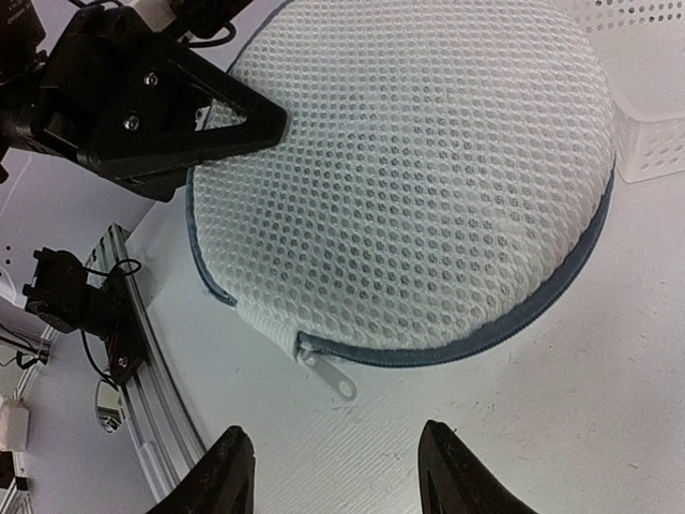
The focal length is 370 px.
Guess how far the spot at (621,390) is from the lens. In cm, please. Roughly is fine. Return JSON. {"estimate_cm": 18}
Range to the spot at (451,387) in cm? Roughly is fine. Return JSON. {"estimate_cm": 24}
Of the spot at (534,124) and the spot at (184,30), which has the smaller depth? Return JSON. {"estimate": "spot at (534,124)"}
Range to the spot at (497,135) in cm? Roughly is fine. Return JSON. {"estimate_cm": 10}
